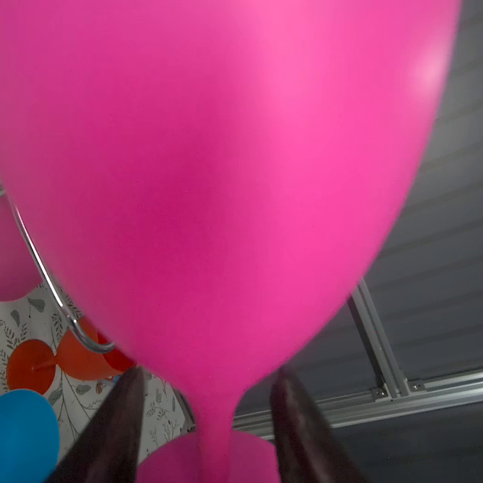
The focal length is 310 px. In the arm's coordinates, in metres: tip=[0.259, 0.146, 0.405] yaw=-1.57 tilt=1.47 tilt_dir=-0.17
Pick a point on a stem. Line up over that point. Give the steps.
Stem: at (214, 432)
Going straight down, the gripper lands at: (205, 384)
Offset right in the picture ≈ -0.009 m (measured parallel to the ground, though from here the point appears right of the landing spot)
Offset up in the picture ≈ -0.016 m
Picture right, in the arm's axes = (cos(yaw), sin(yaw)) = (cos(-1.57), sin(-1.57)) = (0.001, -1.000)
Picture up, in the arm's axes = (-sin(yaw), cos(yaw)) = (1.000, 0.001)
Move = offset right × picture right + offset up × picture up = -0.009 × (0.001, -1.000) + (-0.016) × (1.000, 0.001) = (-0.016, 0.009) m
Goal = tip + move = (0.259, 0.146) + (-0.016, 0.009) = (0.243, 0.155) m
Length of the move = √((-0.016)² + 0.009²) = 0.018 m
Lined up before moving (within 0.02 m)? 0.018 < 0.02, so yes
